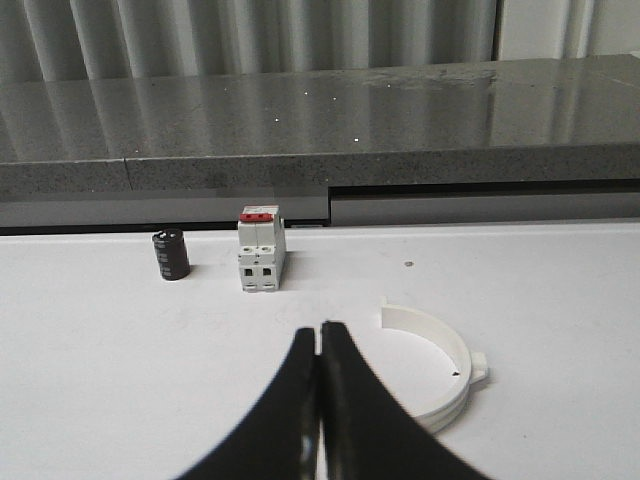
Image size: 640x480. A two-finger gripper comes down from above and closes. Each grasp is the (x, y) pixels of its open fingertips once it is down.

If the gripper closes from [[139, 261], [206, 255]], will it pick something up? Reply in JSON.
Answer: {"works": true}

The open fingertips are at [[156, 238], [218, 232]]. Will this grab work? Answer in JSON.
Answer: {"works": false, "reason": "misses"}

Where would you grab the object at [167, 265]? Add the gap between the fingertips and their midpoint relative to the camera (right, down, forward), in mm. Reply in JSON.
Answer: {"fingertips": [[146, 266], [197, 255]], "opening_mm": 51, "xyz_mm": [-148, 33, 507]}

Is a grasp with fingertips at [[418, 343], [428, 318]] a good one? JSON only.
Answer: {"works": true}

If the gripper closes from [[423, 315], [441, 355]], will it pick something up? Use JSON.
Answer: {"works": false, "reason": "slips"}

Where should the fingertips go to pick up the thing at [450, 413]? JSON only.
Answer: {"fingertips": [[438, 359], [490, 354]]}

